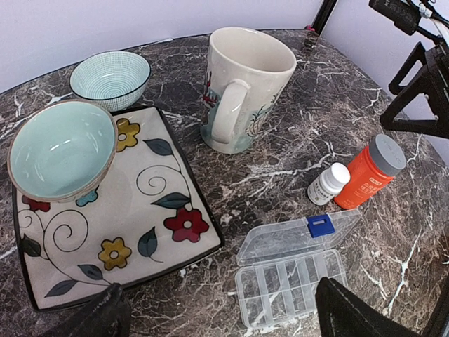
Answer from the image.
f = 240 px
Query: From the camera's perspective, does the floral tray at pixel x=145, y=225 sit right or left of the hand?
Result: left
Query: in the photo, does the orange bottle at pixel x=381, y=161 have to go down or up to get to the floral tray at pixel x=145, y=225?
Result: down
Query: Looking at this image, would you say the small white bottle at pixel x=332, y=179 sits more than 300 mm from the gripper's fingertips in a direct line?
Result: no
